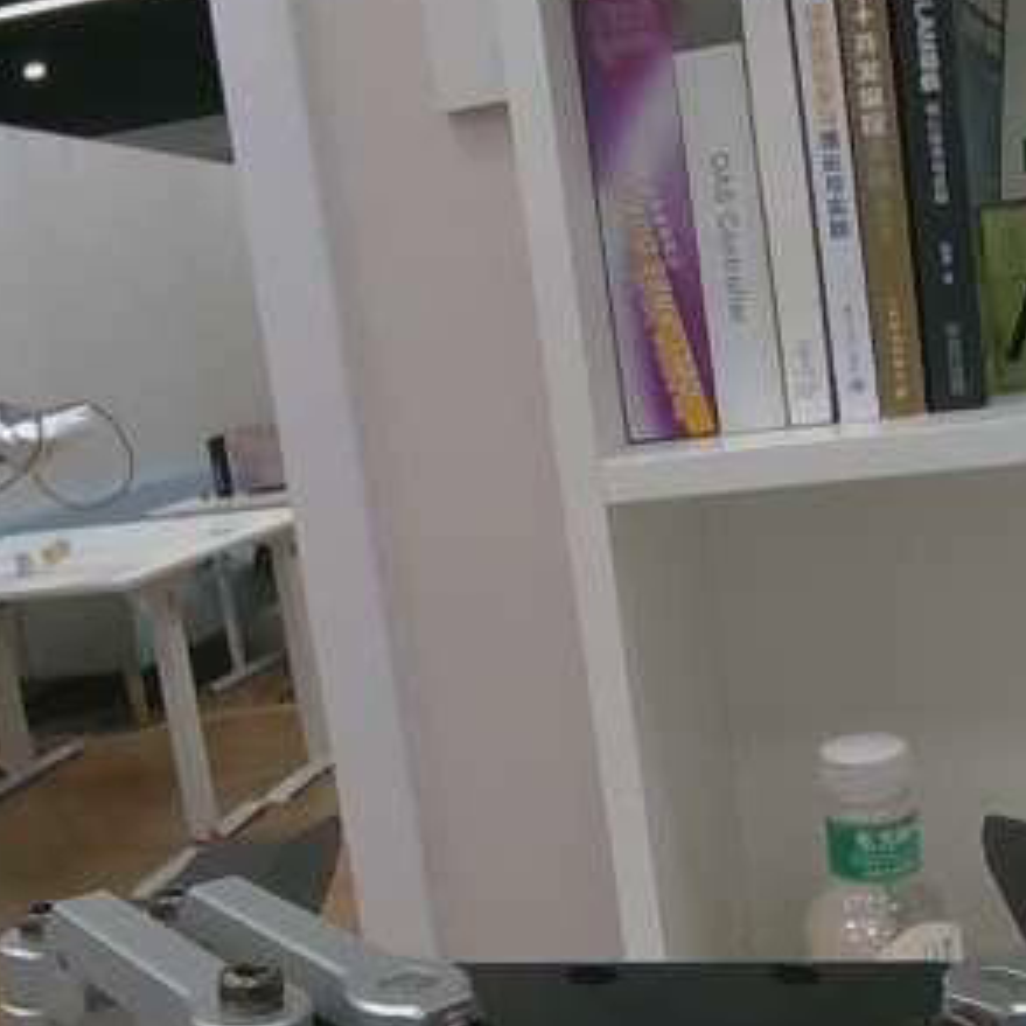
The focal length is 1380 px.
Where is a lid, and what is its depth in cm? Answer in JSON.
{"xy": [863, 768], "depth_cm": 60.2}
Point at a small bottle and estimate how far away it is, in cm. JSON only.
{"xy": [880, 908], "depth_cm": 60.7}
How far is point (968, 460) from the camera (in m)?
0.55
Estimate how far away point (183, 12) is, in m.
6.04
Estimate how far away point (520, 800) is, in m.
0.89
